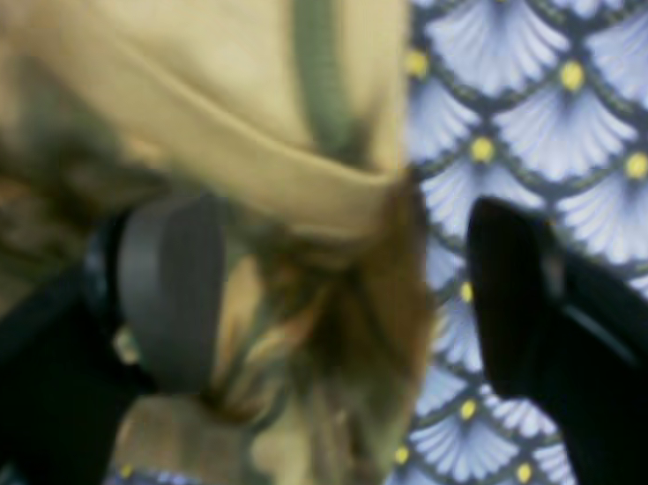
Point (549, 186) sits 13 cm from the camera.
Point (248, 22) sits 10 cm from the camera.
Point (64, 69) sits 11 cm from the camera.
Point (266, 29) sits 10 cm from the camera.
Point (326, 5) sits 10 cm from the camera.
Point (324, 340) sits 14 cm from the camera.
